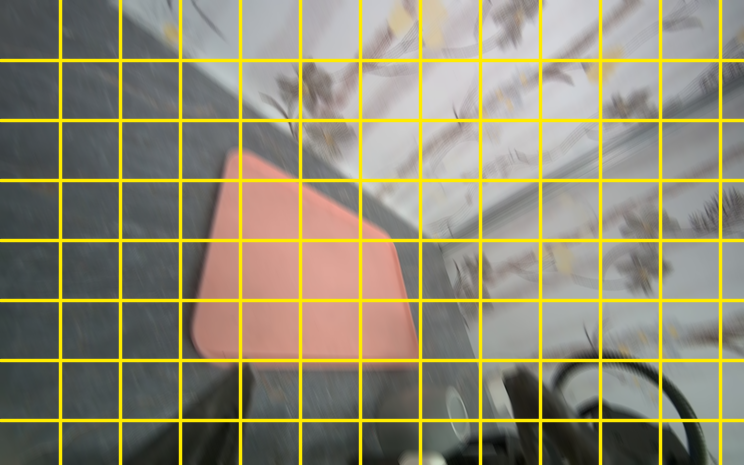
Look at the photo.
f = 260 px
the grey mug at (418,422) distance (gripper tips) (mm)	294
